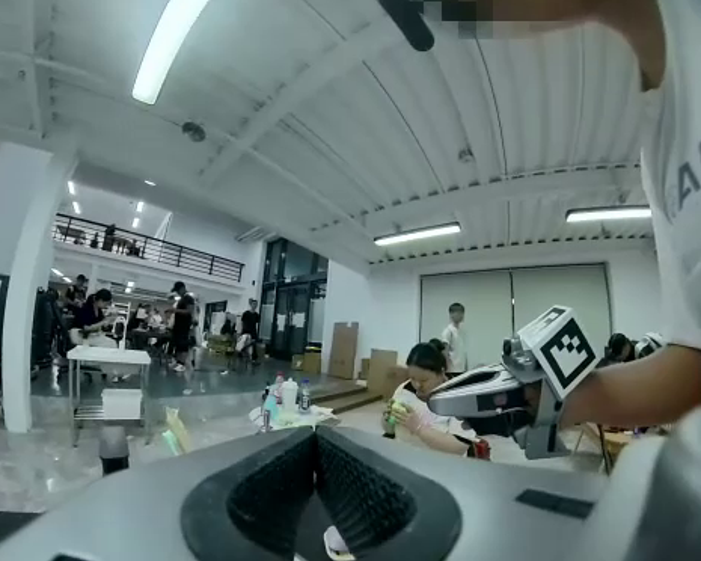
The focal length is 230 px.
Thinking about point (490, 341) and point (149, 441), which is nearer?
point (149, 441)

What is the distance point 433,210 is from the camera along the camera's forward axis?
9.541 feet

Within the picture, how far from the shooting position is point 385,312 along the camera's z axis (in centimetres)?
474.2

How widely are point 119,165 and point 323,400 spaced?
391.8cm

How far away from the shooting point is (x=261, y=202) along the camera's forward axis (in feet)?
9.358

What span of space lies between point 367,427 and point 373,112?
11.321 ft

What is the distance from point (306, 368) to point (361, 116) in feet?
15.731

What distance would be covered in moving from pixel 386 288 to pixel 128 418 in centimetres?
464.0

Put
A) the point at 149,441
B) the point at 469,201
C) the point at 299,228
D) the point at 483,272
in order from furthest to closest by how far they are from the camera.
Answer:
the point at 483,272
the point at 299,228
the point at 469,201
the point at 149,441

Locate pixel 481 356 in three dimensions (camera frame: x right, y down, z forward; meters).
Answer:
(2.358, 1.270, 3.718)

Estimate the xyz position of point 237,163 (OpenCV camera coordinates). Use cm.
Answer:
(-116.8, -130.8, 219.0)

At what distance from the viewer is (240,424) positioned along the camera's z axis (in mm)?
2106

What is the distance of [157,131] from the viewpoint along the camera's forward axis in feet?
5.081

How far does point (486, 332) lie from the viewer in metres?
3.785

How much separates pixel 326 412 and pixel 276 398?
1.031ft

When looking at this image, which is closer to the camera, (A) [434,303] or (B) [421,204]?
(B) [421,204]

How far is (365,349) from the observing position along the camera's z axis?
4.740m

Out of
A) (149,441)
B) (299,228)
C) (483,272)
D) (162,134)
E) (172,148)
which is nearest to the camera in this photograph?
(149,441)

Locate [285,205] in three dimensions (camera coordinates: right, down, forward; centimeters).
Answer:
(-86.9, -105.5, 305.1)

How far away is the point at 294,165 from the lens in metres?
2.286

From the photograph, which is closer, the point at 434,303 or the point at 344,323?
the point at 434,303

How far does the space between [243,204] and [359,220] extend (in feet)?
5.312

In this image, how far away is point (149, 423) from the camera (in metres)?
1.497
